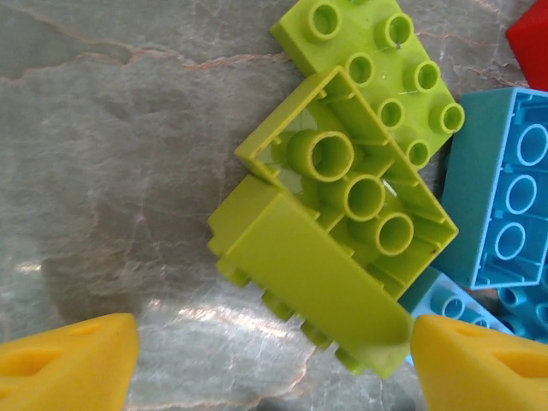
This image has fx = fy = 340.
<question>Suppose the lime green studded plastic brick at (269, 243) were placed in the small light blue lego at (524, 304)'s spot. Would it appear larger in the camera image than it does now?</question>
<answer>No.</answer>
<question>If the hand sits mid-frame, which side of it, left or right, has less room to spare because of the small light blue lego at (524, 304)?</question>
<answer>Right.</answer>
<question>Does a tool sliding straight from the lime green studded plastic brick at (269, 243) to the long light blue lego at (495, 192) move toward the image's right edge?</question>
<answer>Yes.</answer>
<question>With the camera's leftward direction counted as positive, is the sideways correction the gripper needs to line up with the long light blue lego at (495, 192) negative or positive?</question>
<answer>Negative.</answer>
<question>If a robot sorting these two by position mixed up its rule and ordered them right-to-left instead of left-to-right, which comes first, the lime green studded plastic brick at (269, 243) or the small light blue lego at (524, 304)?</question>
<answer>The small light blue lego.</answer>
